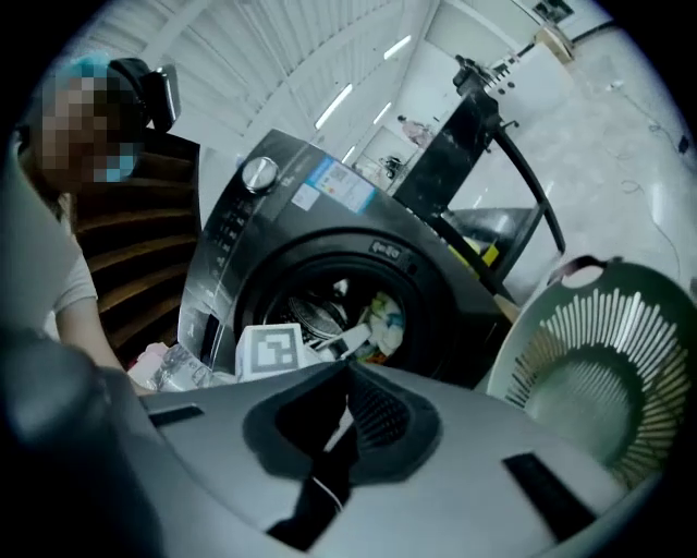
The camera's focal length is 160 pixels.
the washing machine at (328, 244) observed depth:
27.9 centimeters
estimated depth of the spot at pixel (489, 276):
50.1 centimeters
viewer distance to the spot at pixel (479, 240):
67.9 centimeters
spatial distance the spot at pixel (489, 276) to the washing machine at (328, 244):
59.4 centimeters
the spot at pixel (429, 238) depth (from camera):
29.4 centimeters
